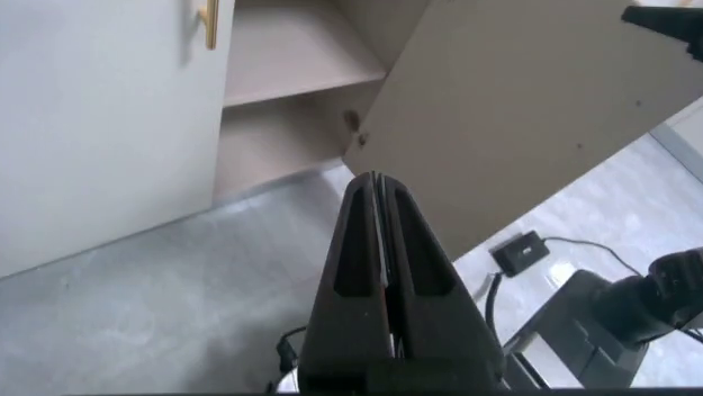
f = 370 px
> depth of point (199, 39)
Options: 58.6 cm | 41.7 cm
41.7 cm
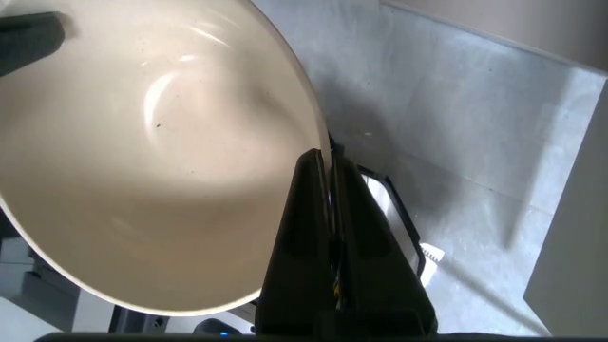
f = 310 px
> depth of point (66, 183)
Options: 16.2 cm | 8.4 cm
16.2 cm
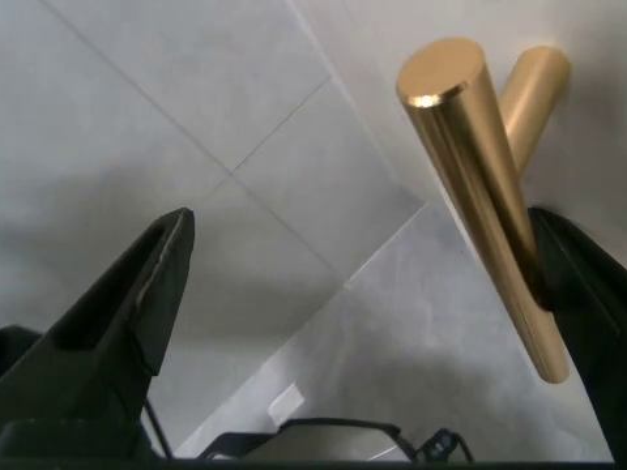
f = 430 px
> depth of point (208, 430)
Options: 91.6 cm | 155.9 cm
91.6 cm
